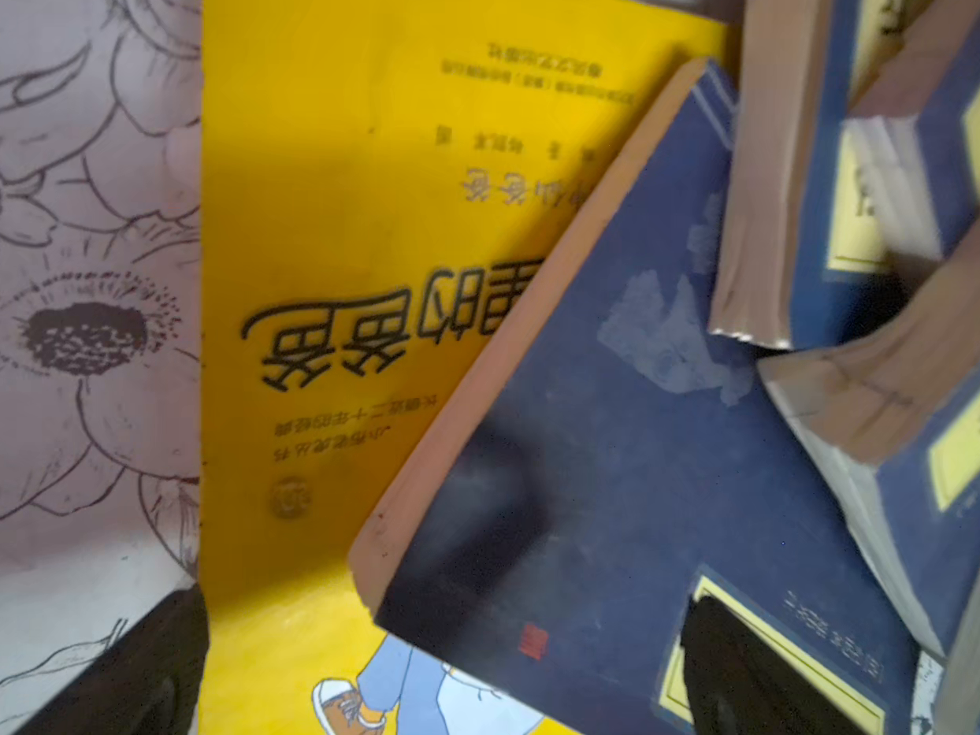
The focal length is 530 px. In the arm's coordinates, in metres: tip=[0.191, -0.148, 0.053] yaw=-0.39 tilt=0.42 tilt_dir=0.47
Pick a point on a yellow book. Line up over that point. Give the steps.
Yellow book: at (425, 93)
Going straight down, the gripper lands at: (434, 596)
Offset right in the image ≈ 0.004 m
Offset up in the image ≈ 0.091 m
Image right, in the arm's axes = (cos(yaw), sin(yaw)) = (cos(-0.39), sin(-0.39)) = (0.925, -0.380)
Image up, in the arm's axes = (-sin(yaw), cos(yaw)) = (0.380, 0.925)
Move = offset right * image right + offset up * image up = 0.004 * (0.925, -0.380) + 0.091 * (0.380, 0.925) = (0.038, 0.083) m
New position = tip + move = (0.191, -0.148) + (0.038, 0.083) = (0.229, -0.065) m
Length of the move = sqrt(0.038^2 + 0.083^2) = 0.091 m
Lined up already (within 0.02 m)? 0.091 >= 0.02, so no
